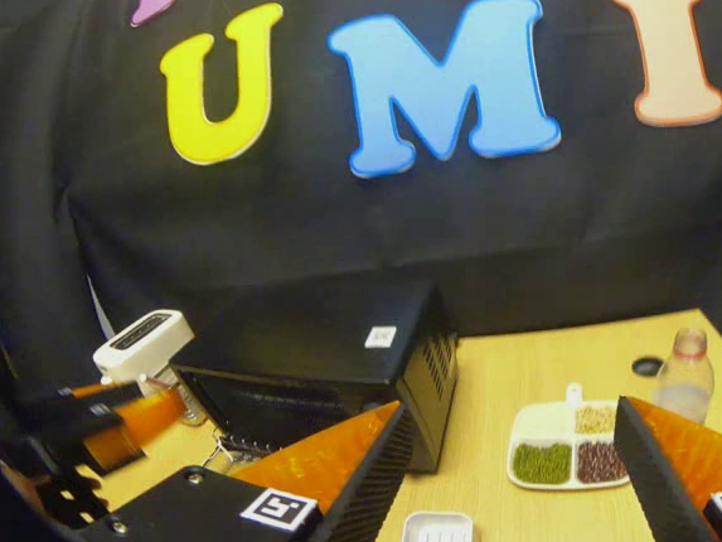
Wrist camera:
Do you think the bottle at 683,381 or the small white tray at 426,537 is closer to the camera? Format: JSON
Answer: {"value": "bottle"}
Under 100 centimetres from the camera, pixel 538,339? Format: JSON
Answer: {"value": true}
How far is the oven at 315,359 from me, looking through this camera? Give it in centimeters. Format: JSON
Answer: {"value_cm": 44}
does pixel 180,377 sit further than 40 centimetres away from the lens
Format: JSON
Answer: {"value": true}
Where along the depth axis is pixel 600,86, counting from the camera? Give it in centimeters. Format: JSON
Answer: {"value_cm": 46}
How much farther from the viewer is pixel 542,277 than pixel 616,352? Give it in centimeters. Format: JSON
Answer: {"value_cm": 8}
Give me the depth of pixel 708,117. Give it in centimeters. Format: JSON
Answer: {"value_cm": 40}
